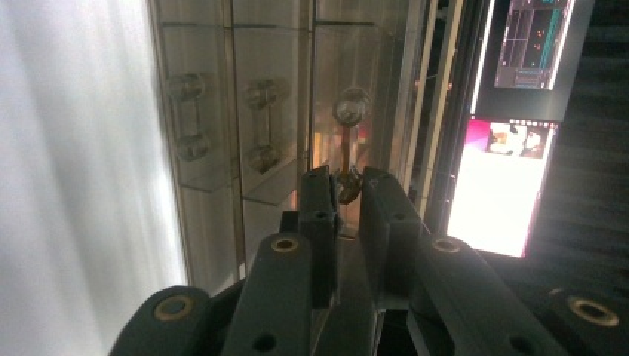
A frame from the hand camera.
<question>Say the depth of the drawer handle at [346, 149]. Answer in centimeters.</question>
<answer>10 cm</answer>
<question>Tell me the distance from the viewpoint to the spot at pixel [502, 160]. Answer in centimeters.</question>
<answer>153 cm</answer>
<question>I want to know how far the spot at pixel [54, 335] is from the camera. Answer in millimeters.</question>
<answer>114 mm</answer>
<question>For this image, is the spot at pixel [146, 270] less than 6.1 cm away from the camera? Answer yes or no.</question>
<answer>no</answer>
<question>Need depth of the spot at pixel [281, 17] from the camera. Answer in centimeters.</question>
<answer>11 cm</answer>
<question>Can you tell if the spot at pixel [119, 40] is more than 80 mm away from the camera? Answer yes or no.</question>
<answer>yes</answer>
